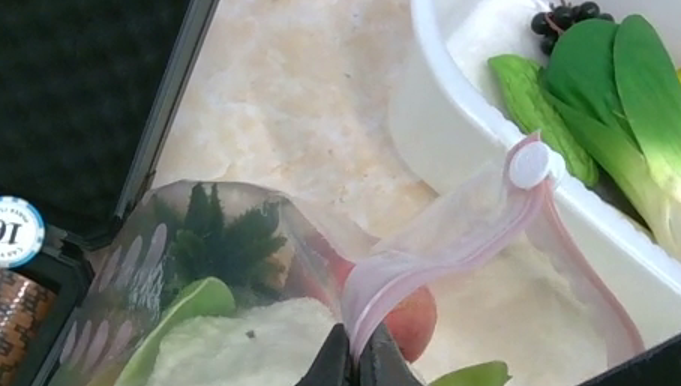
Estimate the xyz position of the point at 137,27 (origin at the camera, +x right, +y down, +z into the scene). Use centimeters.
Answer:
(-10.9, -8.8, 36.1)

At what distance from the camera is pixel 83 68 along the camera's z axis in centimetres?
36.9

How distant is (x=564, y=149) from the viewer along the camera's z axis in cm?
48.9

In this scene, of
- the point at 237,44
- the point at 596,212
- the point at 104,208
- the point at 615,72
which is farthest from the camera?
the point at 237,44

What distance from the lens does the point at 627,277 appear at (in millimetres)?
369

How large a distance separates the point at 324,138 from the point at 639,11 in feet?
0.944

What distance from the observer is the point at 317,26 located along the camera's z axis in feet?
1.737

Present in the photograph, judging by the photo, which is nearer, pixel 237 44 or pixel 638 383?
pixel 638 383

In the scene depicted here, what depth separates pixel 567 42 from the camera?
483 mm

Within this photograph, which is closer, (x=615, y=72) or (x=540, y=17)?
(x=615, y=72)

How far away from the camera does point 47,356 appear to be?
13.73 inches

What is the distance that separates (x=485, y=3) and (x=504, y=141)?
0.841 ft

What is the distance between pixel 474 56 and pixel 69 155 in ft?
1.078

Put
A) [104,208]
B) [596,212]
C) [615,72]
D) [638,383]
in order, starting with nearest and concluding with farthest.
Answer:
[638,383], [596,212], [104,208], [615,72]

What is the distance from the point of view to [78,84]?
37.1 centimetres

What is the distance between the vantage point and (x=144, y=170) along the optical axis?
0.373m

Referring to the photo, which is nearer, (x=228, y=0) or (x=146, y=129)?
(x=146, y=129)

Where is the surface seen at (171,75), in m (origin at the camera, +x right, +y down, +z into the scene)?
(-0.088, -0.060, 0.349)

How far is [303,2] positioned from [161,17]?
199mm

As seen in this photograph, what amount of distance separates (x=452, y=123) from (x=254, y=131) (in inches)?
6.39

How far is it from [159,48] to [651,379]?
303 millimetres

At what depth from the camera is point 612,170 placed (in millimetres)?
462

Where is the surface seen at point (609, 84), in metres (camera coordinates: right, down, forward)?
(0.189, -0.075, 0.457)
